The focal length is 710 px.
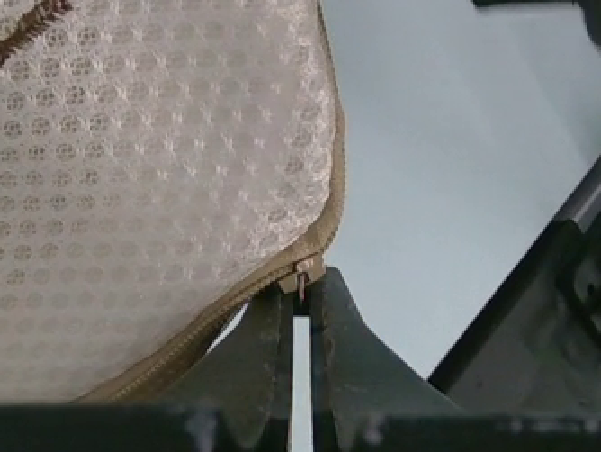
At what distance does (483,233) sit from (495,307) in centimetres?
3.5

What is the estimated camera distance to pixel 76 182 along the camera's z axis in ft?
0.390

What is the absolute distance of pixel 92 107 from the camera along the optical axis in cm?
11.7

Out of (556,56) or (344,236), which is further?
(556,56)

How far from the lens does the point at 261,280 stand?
0.123 metres

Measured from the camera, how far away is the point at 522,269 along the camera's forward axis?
33.9 cm

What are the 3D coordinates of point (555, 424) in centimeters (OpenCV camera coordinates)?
(1.2, 1.0, 3.4)

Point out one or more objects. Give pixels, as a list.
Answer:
- zip (202, 335)

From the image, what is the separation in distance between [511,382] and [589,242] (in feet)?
0.273

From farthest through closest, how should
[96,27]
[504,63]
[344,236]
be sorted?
[504,63], [344,236], [96,27]

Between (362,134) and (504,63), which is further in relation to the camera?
(504,63)

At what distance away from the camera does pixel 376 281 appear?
28.9 centimetres

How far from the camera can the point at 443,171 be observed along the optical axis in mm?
311

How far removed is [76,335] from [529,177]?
0.270 metres

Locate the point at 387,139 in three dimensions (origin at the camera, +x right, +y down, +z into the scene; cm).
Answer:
(3.7, -3.7, 29.4)

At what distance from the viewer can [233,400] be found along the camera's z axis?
3.19 inches

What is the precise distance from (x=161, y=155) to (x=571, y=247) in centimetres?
27.9

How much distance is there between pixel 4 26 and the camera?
0.354ft
